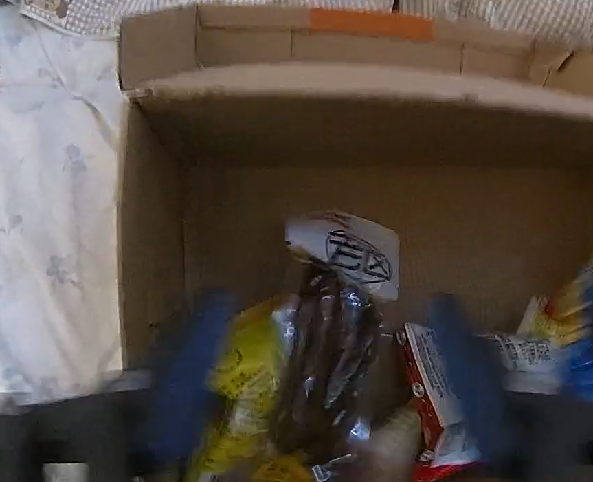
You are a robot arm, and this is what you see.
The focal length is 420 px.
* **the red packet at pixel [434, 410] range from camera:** 20.0 cm
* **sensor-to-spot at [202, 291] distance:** 22.6 cm
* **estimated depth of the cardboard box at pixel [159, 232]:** 16.7 cm
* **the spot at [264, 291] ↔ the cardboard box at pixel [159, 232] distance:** 7.9 cm
